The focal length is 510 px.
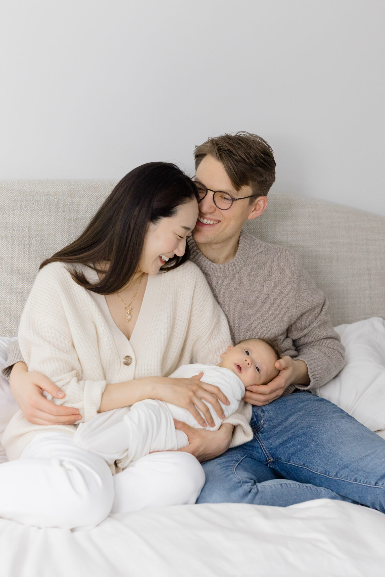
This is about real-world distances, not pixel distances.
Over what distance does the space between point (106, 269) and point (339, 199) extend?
1299mm

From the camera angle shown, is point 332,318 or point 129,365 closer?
point 129,365

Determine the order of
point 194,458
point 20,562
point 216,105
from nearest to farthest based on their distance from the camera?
point 20,562 < point 194,458 < point 216,105

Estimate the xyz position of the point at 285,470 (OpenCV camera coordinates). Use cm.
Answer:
(28, 54, 154)

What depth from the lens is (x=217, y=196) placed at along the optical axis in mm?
1705

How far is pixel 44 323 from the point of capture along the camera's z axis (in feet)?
4.60

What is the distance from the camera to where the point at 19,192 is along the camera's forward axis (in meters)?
1.80

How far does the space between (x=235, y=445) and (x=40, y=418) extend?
22.8 inches

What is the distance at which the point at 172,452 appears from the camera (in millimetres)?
1302

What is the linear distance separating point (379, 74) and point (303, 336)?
130cm

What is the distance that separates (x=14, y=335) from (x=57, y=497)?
2.68ft

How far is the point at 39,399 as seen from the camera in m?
1.32

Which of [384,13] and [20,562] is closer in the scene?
[20,562]

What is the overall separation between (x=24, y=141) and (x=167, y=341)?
944 mm

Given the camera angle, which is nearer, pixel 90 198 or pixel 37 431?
pixel 37 431

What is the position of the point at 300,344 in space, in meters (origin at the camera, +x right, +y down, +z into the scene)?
(0.40, 0.21, 1.90)

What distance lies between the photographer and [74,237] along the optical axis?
184cm

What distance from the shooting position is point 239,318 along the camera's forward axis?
5.90 ft

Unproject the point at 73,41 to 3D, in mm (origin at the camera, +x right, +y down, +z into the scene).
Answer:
(-438, -908, 1873)

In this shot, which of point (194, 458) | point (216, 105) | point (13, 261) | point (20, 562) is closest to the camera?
point (20, 562)

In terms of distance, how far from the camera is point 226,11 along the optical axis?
2035mm

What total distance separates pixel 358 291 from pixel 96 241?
120 centimetres

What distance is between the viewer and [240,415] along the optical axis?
1555mm
